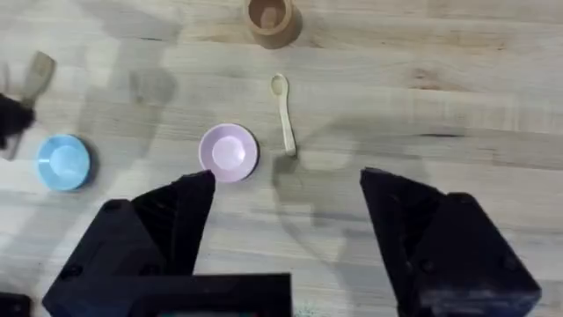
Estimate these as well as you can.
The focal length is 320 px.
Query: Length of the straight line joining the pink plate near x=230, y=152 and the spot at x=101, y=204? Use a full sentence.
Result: The direct distance between the pink plate near x=230, y=152 and the spot at x=101, y=204 works out to 8.0 inches.
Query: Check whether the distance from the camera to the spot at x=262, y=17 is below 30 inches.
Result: yes
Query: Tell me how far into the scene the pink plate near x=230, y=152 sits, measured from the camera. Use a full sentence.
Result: From the viewpoint of this photo, the pink plate near x=230, y=152 is 17.1 inches away.
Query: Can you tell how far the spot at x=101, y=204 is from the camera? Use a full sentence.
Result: The spot at x=101, y=204 has a depth from the camera of 18.0 inches.
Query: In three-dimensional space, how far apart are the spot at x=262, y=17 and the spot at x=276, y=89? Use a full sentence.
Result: Between the spot at x=262, y=17 and the spot at x=276, y=89, the distance is 3.6 inches.
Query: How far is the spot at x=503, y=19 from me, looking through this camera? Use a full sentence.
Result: The distance between the lens and the spot at x=503, y=19 is 16.0 inches.
